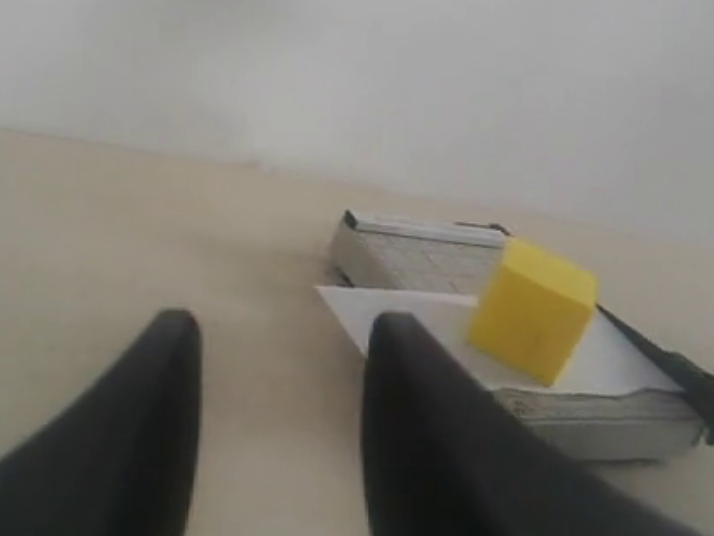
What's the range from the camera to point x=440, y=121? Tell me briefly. Point x=440, y=121 is at a depth of 83.9cm.
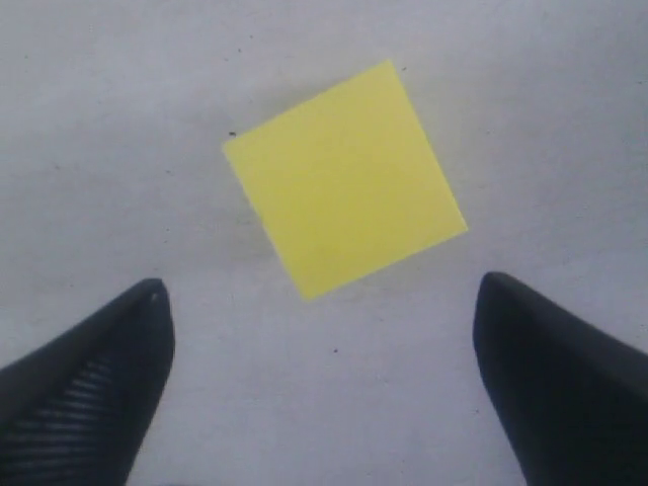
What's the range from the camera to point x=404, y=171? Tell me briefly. Point x=404, y=171 is at a depth of 15.6cm.
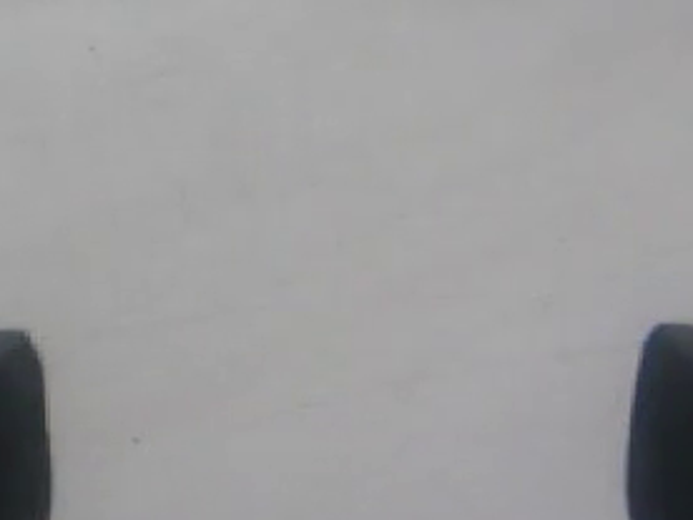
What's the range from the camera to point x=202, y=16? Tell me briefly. Point x=202, y=16 is at a depth of 43.2cm.
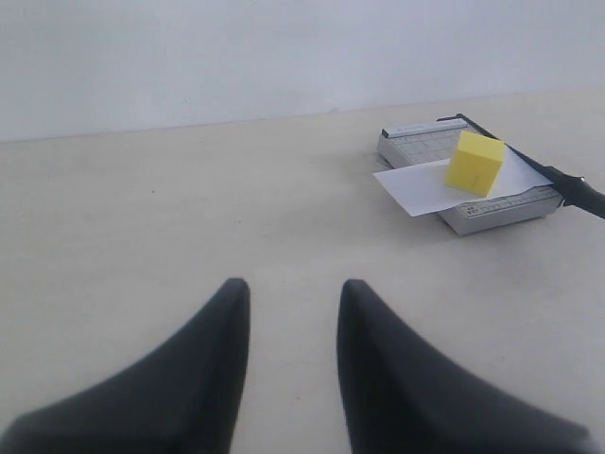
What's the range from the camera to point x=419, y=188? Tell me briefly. Point x=419, y=188 is at a depth of 64.8cm.
